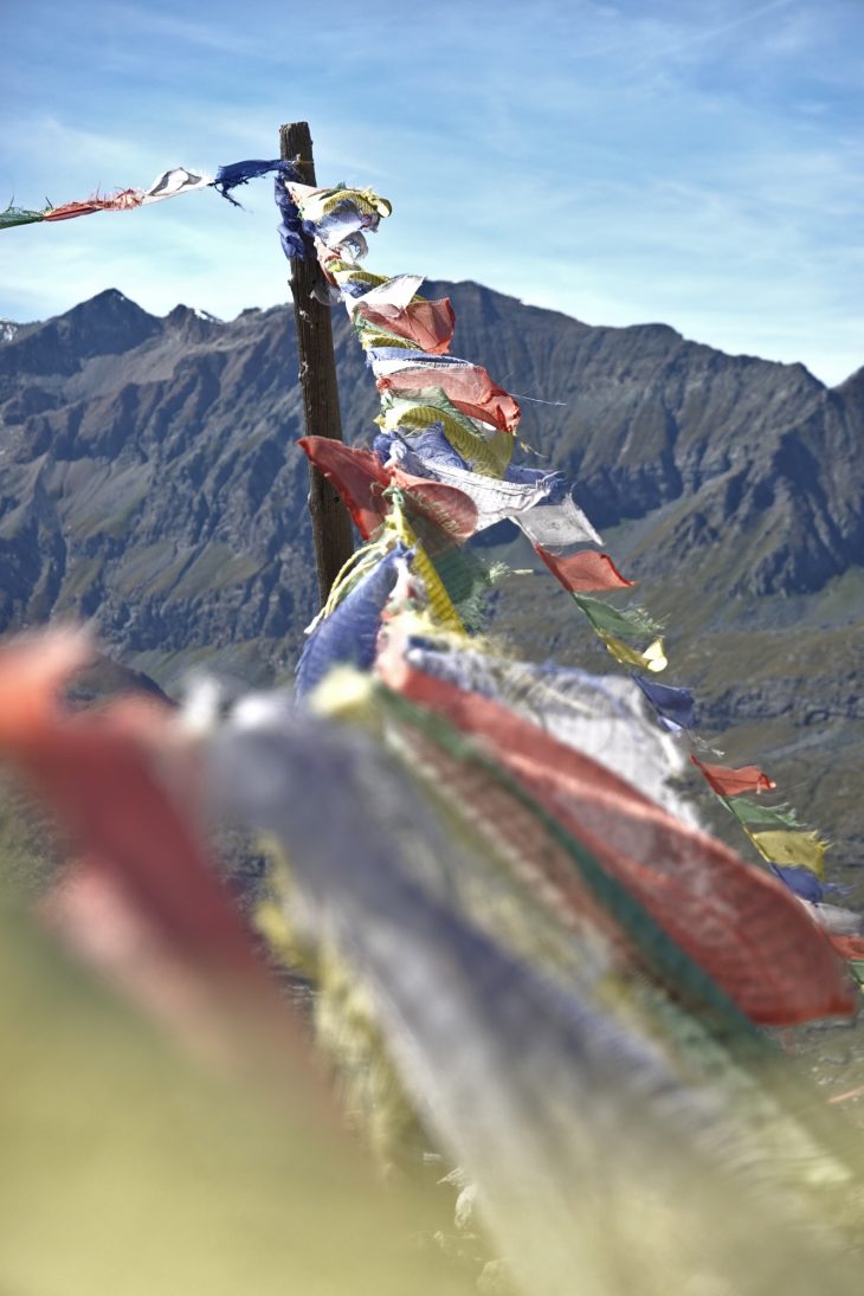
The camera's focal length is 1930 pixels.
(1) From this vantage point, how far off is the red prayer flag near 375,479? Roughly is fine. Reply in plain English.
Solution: 9 ft or so.
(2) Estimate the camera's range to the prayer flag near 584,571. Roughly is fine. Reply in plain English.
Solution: About 11 ft from the camera.
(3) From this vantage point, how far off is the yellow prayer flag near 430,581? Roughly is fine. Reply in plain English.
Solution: It's about 7 ft away.
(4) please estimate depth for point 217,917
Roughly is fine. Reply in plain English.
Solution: I'd say 5 ft.
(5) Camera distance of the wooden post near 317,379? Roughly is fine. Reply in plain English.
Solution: Looks like 15 ft.
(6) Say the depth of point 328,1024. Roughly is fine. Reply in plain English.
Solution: It's roughly 5 ft from the lens.
